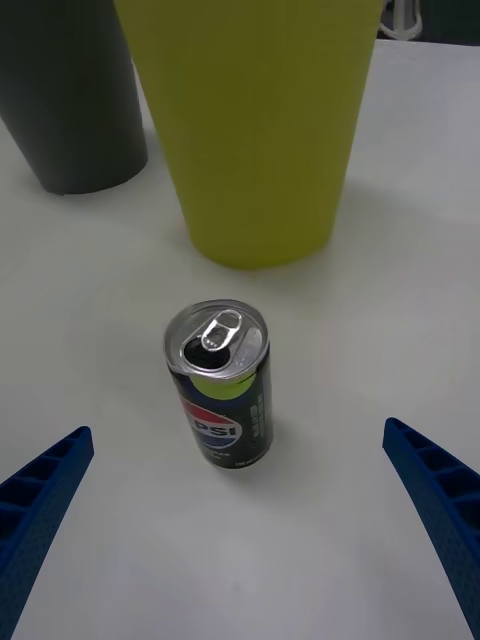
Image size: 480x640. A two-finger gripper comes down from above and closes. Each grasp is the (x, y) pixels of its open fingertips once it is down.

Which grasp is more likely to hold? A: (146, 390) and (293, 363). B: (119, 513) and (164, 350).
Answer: A

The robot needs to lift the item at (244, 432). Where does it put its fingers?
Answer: [[151, 383], [287, 360]]

